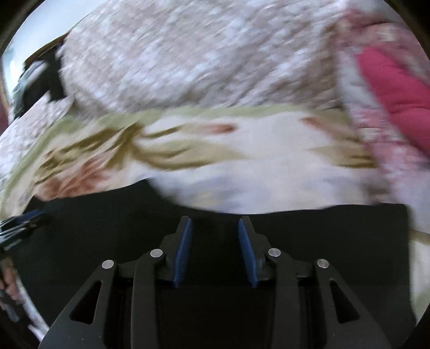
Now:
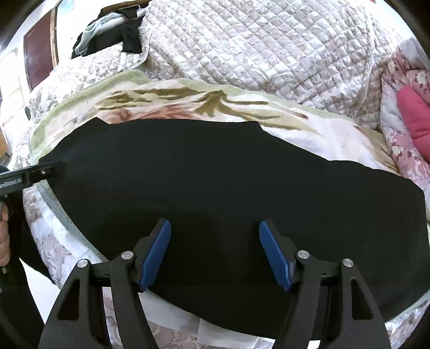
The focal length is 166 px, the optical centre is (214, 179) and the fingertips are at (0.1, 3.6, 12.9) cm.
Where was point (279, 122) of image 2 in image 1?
[188, 157]
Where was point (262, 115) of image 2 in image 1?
[169, 151]
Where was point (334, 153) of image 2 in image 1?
[266, 187]
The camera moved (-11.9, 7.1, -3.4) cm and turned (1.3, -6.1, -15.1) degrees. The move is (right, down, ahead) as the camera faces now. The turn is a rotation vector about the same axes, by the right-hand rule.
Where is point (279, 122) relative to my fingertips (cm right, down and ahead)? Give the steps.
Same point in image 1: (188, 157)
Lens distortion: too large to triangulate
Depth ≈ 26.3 cm
Right of the camera ≈ 11.6 cm
Down from the camera ≈ -10.2 cm
Offset = (right, down, depth) - fingertips = (11.6, -10.2, 26.3) - (0.1, 3.6, 12.9) = (11.5, -13.8, 13.4) cm
Between the fingers? no
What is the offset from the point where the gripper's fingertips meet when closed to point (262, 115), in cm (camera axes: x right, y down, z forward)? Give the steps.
Same point in image 1: (169, 151)
Lens distortion: too large to triangulate
Depth ≈ 28.5 cm
Right of the camera ≈ 9.0 cm
Down from the camera ≈ -12.1 cm
Offset = (right, down, depth) - fingertips = (9.0, -12.1, 28.5) - (0.1, 3.6, 12.9) = (8.9, -15.7, 15.6) cm
Between the fingers? no
